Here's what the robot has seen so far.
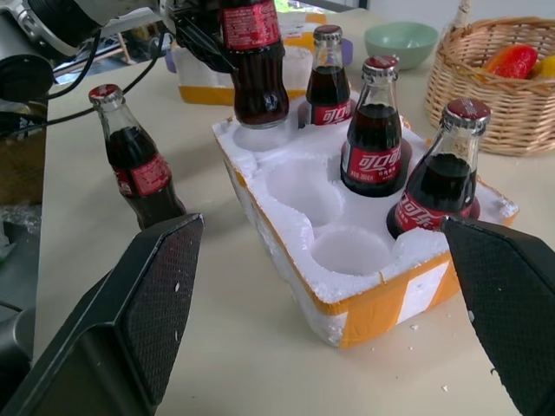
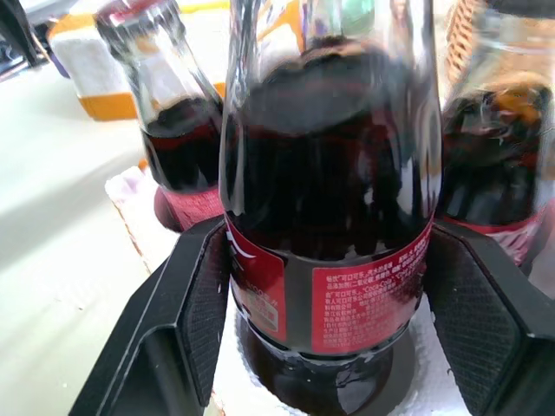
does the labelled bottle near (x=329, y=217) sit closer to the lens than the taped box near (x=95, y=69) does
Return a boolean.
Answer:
true
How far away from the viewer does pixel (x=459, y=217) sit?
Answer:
120 mm
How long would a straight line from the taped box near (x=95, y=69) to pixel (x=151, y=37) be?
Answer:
307 mm
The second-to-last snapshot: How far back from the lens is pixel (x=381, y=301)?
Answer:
239 mm
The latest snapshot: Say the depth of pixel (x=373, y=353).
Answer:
82 mm
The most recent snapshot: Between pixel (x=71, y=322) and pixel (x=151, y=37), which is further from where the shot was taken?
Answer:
pixel (x=71, y=322)
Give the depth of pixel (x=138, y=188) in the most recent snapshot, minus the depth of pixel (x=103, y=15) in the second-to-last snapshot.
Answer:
-137 mm
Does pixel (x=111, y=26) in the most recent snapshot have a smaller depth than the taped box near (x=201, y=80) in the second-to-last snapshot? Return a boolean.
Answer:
true
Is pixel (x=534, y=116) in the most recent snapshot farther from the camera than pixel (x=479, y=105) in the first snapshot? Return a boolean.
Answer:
false
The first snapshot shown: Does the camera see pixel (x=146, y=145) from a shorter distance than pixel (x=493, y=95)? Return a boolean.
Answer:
true
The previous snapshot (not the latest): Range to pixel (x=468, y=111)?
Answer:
209 mm
